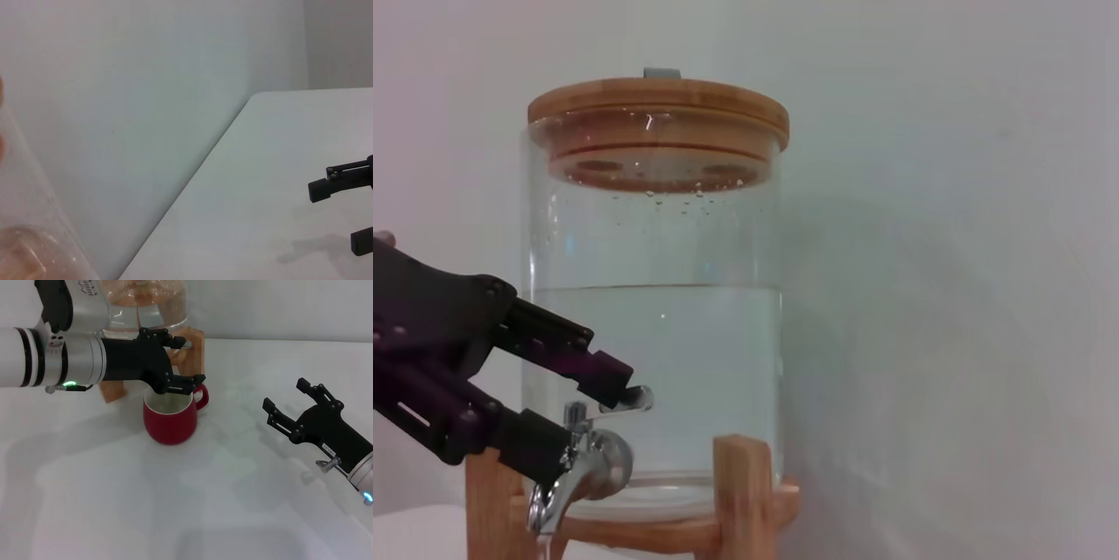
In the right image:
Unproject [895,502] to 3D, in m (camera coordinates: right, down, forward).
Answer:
(0.094, 0.145, 0.472)

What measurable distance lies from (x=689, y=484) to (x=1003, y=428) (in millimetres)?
196

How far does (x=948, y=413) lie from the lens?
1.472 ft

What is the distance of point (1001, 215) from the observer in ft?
1.41

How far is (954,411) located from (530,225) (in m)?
0.28

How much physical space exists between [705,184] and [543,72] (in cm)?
39.9

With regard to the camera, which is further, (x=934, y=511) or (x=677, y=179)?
(x=934, y=511)

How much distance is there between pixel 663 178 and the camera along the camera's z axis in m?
0.37

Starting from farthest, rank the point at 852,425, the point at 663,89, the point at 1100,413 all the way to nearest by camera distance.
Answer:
the point at 852,425 > the point at 1100,413 > the point at 663,89

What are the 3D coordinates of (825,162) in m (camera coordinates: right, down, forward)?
(0.050, -0.086, 0.502)

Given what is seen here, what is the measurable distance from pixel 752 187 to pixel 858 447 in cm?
20.6

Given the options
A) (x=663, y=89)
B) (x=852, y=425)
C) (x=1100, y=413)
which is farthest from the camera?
(x=852, y=425)

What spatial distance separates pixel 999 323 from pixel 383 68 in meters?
0.81

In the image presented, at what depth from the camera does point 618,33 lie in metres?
0.63

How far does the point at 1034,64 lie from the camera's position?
0.42 m

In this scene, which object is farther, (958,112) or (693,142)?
(958,112)

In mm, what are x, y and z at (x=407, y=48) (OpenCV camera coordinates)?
(-412, -280, 847)

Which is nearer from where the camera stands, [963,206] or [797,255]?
[963,206]

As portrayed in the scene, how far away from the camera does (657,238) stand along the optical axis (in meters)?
0.36

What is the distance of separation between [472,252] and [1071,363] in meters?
0.61

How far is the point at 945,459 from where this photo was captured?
0.45 meters

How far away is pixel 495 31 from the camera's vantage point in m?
0.74

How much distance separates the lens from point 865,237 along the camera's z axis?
0.48 meters
